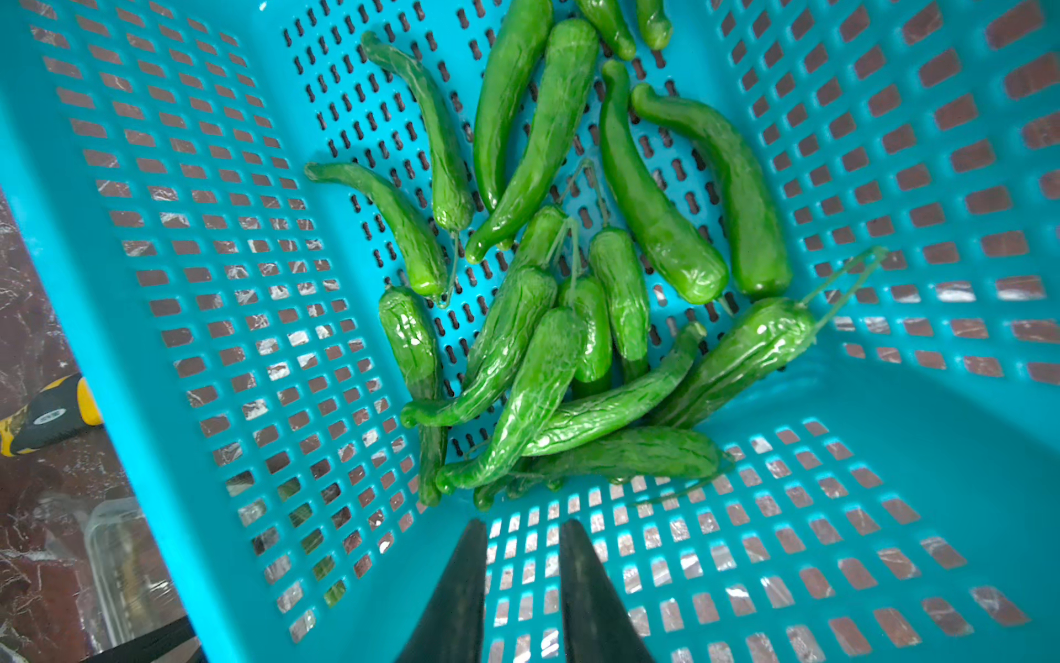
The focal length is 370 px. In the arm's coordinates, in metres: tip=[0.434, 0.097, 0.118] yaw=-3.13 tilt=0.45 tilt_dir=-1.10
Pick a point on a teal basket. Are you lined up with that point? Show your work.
Teal basket: pixel (874, 540)
Spot straight below the gripper: (555, 445)
Offset right in the picture: about 0.100 m
Offset up in the picture: about -0.009 m
Picture right, in the arm's axes = (cos(yaw), sin(yaw)) = (cos(-3.13), sin(-3.13)) = (-1.000, -0.012)
Picture up, in the arm's axes = (-sin(yaw), cos(yaw)) = (0.012, -1.000)
Move = offset right * picture right + offset up * picture up = 0.100 * (-1.000, -0.012) + (-0.009) * (0.012, -1.000) = (-0.100, 0.008) m
Target = tip + move = (0.434, 0.097) + (-0.100, 0.008) = (0.334, 0.105) m
Distance to move = sqrt((-0.100)^2 + 0.008^2) = 0.100 m
Lined up (within 0.02 m)? 0.100 >= 0.02, so no
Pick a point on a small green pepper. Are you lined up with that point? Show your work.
Small green pepper: pixel (690, 263)
Spot straight below the gripper: (555, 445)
Offset right in the picture: about 0.054 m
Offset up in the picture: about 0.071 m
Picture right, in the arm's axes = (cos(yaw), sin(yaw)) = (cos(-3.13), sin(-3.13)) = (-1.000, -0.012)
Picture up, in the arm's axes = (-sin(yaw), cos(yaw)) = (0.012, -1.000)
Move = offset right * picture right + offset up * picture up = 0.054 * (-1.000, -0.012) + 0.071 * (0.012, -1.000) = (-0.053, -0.072) m
Target = tip + move = (0.434, 0.097) + (-0.053, -0.072) = (0.381, 0.025) m
Distance to move = sqrt((-0.053)^2 + (-0.072)^2) = 0.089 m
Lined up (within 0.02 m)? 0.089 >= 0.02, so no
